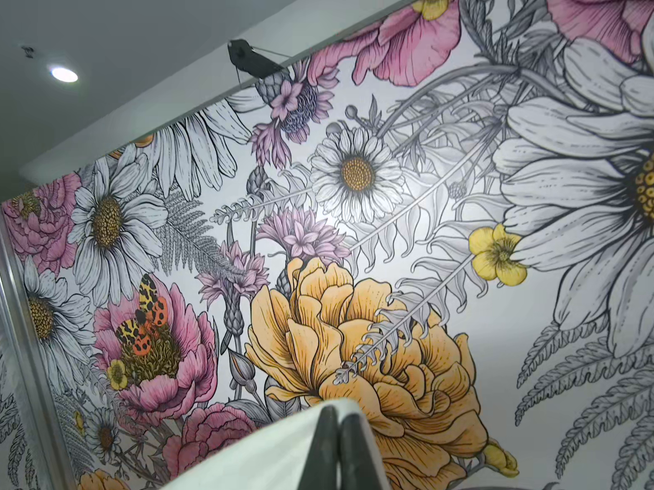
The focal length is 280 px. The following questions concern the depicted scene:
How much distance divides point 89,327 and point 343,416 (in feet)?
2.35

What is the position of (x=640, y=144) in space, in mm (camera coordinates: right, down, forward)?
(295, -88, 256)

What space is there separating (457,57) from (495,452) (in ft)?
1.42

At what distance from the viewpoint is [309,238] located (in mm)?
398

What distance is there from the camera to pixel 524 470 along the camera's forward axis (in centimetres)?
30.8

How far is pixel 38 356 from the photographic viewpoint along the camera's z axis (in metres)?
0.65

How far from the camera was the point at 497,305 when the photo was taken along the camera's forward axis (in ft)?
1.02

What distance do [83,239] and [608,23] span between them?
83.0 centimetres

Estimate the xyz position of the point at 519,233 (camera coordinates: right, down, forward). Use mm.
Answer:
(211, -11, 298)

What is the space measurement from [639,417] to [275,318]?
1.428 feet

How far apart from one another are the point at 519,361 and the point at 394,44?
0.37 meters

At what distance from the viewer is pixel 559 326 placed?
288mm

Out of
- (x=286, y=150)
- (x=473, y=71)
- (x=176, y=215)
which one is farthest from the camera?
(x=176, y=215)

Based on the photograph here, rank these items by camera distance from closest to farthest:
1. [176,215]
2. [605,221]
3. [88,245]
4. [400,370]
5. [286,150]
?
[605,221]
[400,370]
[286,150]
[176,215]
[88,245]

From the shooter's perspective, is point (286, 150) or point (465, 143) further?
point (286, 150)

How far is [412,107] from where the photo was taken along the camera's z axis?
13.15 inches

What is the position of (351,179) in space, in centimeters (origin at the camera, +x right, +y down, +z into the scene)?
(3.2, -7.8, 36.8)

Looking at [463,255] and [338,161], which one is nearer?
[463,255]

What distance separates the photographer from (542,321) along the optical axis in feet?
0.97

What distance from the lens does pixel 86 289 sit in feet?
1.93

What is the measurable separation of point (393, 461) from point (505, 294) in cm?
26.0

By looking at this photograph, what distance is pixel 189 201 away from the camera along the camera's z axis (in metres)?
0.47

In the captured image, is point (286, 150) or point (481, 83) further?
point (286, 150)
